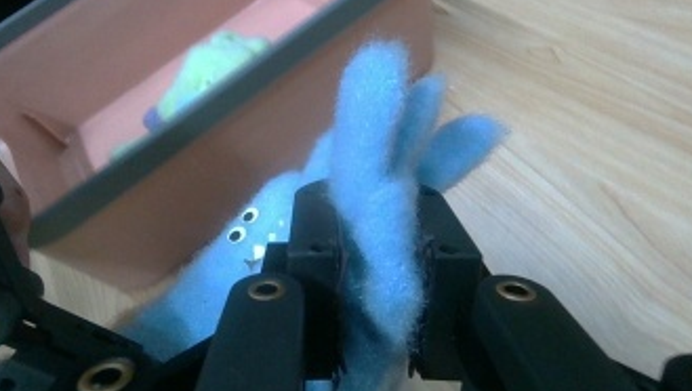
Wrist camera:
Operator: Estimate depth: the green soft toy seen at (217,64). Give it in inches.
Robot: About 10.4 in
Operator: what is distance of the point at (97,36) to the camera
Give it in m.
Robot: About 0.318 m
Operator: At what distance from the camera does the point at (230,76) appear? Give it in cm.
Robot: About 19.6 cm
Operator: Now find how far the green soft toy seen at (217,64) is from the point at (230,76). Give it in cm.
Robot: About 7.7 cm
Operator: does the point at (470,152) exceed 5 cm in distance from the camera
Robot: Yep
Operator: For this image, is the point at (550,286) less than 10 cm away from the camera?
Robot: Nope
